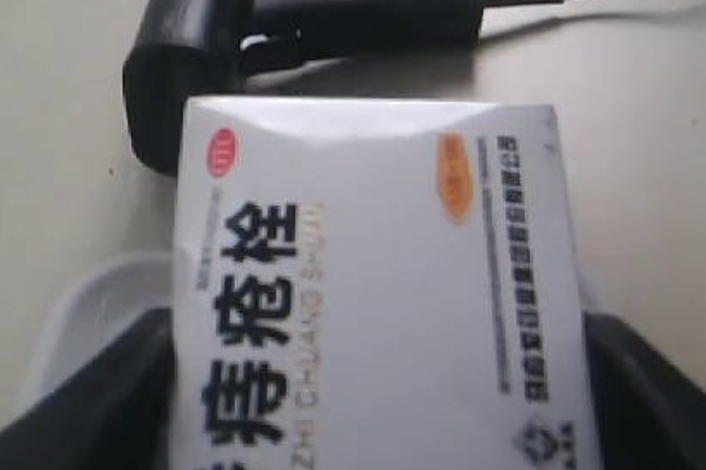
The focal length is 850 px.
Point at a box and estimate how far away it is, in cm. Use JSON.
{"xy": [375, 342], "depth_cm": 10.0}
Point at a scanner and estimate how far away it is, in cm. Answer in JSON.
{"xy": [297, 12], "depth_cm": 36.7}
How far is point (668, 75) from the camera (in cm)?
38.4
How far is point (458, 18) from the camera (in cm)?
38.2
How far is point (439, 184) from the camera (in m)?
0.110
